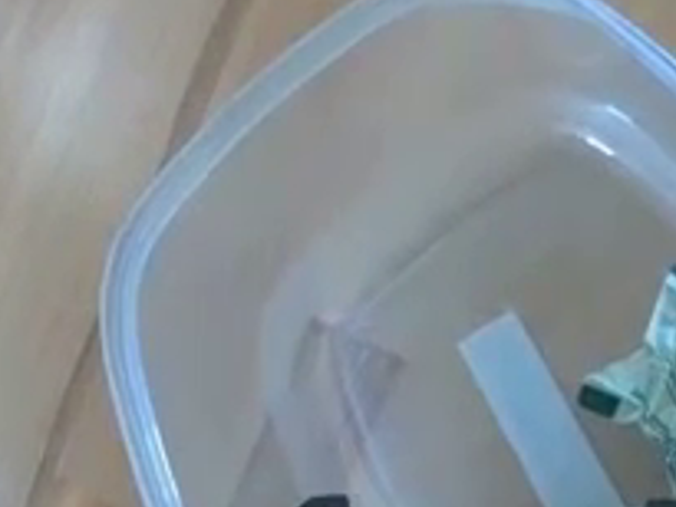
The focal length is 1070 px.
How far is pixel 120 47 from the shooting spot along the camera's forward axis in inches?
9.44

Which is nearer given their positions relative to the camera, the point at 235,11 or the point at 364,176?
the point at 364,176

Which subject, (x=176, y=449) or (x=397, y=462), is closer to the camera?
(x=397, y=462)

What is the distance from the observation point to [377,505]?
186 mm

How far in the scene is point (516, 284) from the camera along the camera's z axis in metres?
0.18

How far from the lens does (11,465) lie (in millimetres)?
229

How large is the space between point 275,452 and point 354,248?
41 mm

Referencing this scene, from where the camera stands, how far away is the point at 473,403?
7.14 inches

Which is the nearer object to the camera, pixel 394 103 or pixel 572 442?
pixel 572 442

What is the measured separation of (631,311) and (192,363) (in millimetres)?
87

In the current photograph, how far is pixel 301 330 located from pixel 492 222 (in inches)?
1.64

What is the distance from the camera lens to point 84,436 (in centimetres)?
22.2

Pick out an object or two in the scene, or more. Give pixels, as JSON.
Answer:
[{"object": "wide clear rounded bin", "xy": [202, 251]}]

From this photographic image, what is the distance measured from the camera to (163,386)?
0.21 m

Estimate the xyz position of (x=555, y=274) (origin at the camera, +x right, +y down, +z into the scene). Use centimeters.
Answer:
(3.7, 0.4, 18.0)

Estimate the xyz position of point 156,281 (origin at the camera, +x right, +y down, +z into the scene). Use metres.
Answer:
(-0.036, 0.006, 0.221)

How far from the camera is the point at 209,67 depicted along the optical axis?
22.7cm

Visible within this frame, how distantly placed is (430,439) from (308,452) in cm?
2.4
